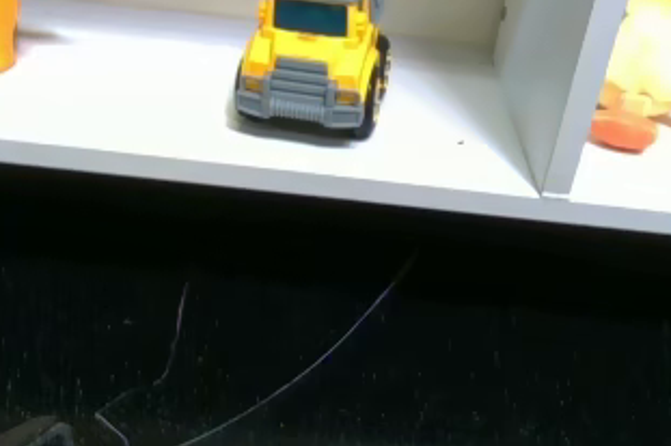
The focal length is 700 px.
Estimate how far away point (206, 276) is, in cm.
37.9
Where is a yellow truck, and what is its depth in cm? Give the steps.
Pixel: (313, 63)
Edge pixels: (260, 23), (389, 48)
Span in pixels = sqrt((389 - 260)^2 + (48 - 23)^2) = 131 px
True span ≈ 5.9 cm
Depth = focal length * true span / span in pixels = 700 * 5.9 / 131 = 31.5 cm
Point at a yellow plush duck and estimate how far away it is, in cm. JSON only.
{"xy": [665, 50], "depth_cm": 34.5}
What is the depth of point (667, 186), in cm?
32.8
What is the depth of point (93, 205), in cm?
41.9
